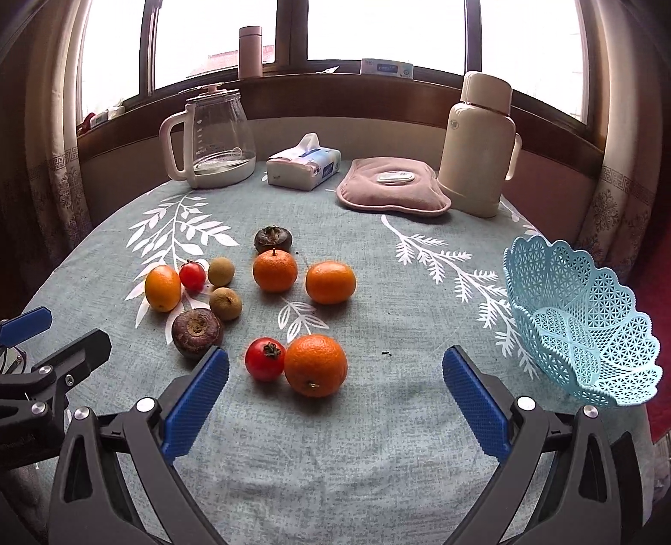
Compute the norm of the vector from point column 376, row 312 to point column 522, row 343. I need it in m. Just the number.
0.141
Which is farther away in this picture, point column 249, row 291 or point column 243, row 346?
point column 249, row 291
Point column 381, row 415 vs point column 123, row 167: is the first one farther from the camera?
no
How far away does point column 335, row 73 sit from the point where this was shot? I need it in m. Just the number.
0.497
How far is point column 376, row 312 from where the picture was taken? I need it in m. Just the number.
0.217
